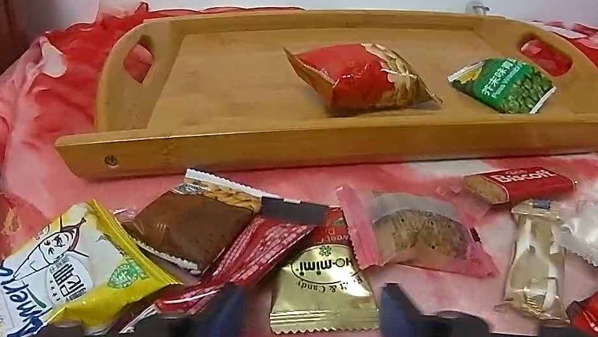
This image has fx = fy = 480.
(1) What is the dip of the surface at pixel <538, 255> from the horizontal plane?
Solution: ~14 degrees.
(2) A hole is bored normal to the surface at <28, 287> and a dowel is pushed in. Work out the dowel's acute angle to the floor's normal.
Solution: ~5 degrees.
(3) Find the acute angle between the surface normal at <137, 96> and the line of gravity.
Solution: ~50 degrees.
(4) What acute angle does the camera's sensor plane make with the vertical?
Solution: ~34 degrees.
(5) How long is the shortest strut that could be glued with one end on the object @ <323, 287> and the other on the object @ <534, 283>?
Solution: ~5 centimeters.
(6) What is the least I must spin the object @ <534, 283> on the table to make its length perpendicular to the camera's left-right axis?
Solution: ~19 degrees.
